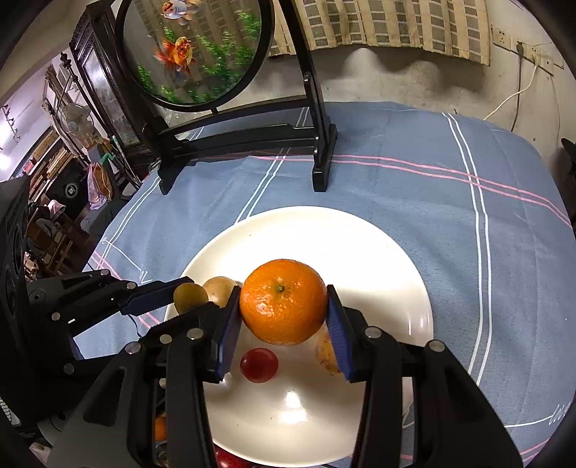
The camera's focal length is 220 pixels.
Prompt: What depth would a depth sensor at the camera report for the red fruit seen at [259, 364]? Report lengths in centimetres.
Response: Maybe 15.8 centimetres.

Prompt: distance from the tan fruit seen at [325, 354] to the large orange seen at [283, 301]? Report lengths in centimetres.
Response: They're about 9.2 centimetres apart.

Prompt: Depth-wise, the large orange seen at [283, 301] or point [373, 408]: which comes first?
Response: Going with point [373, 408].

